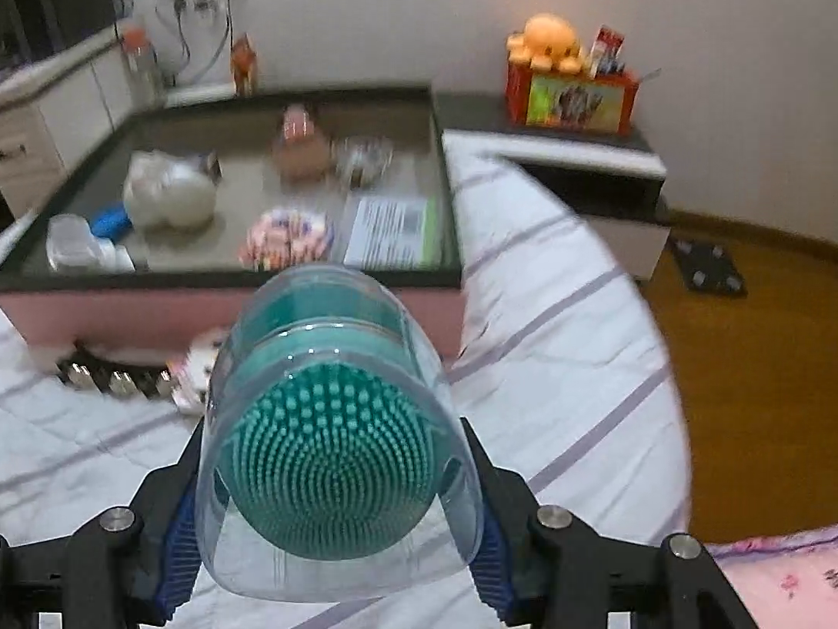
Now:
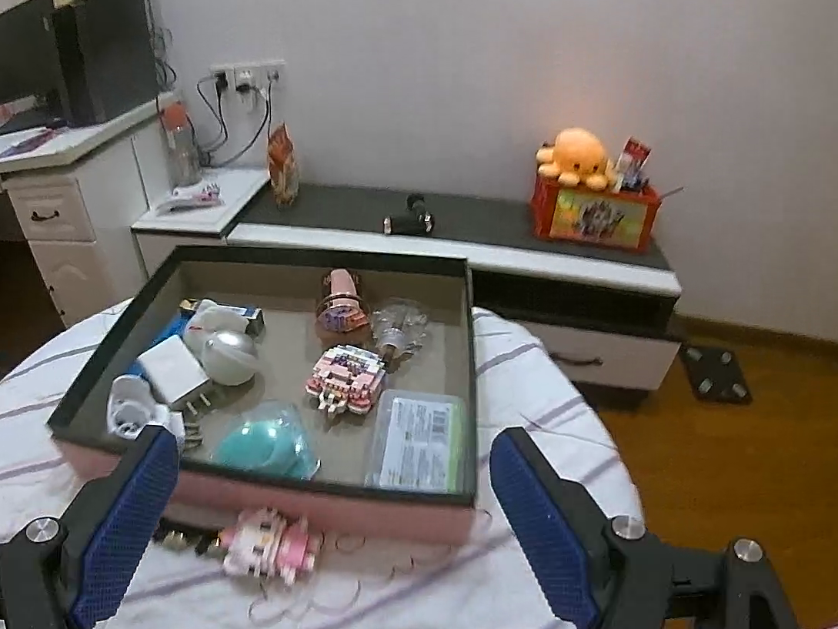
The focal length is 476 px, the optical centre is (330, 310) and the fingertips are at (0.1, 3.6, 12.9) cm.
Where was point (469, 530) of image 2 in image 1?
[461, 338]
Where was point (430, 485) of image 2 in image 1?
[401, 265]
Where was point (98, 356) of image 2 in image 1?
[41, 215]
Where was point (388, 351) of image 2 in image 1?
[353, 175]
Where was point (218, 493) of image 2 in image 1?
[165, 315]
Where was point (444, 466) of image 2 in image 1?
[417, 251]
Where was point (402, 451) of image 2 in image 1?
[369, 243]
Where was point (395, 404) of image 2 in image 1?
[361, 205]
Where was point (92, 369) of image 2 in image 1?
[35, 227]
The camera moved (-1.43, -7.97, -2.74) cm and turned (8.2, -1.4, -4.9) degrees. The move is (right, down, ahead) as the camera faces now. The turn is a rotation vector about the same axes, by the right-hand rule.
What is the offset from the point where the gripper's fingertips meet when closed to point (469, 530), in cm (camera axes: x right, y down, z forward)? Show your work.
In image 1: (461, 338)
Lens distortion: too large to triangulate
Depth by eye ≈ 24.0 cm
Right of the camera ≈ 7.8 cm
Down from the camera ≈ 12.4 cm
From the fingertips = (right, down, depth) - fingertips = (7.8, 12.4, 24.0) - (0.1, 3.6, 12.9) = (7.7, 8.8, 11.1) cm
Between the fingers? no
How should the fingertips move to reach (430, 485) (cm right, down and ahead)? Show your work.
In image 1: (401, 265)
Lens distortion: too large to triangulate
Depth by eye ≈ 25.4 cm
Right of the camera ≈ 5.7 cm
Down from the camera ≈ 10.0 cm
From the fingertips = (right, down, depth) - fingertips = (5.7, 10.0, 25.4) - (0.1, 3.6, 12.9) = (5.6, 6.4, 12.5) cm
Between the fingers? no
